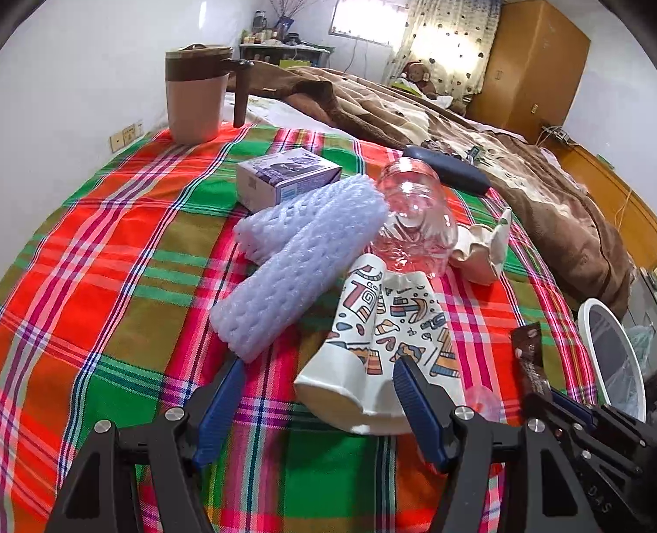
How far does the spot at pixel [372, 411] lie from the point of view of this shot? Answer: 100 millimetres
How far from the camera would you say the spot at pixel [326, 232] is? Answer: 131 millimetres
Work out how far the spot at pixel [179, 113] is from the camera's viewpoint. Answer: 254 millimetres
